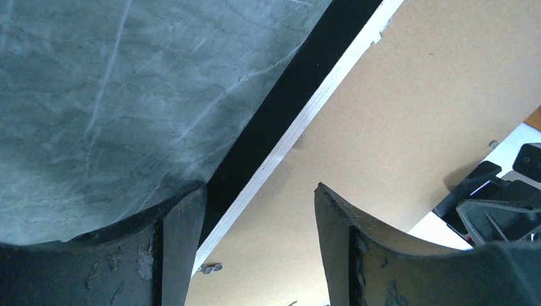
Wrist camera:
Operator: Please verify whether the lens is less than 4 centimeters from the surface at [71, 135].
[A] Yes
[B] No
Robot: [B]
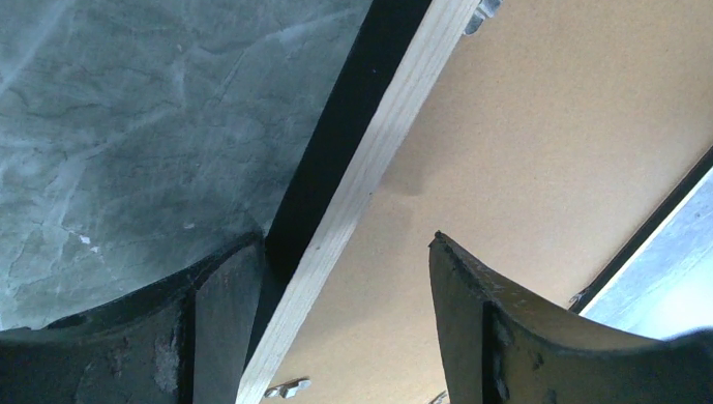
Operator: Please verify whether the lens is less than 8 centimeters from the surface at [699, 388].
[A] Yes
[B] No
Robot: [A]
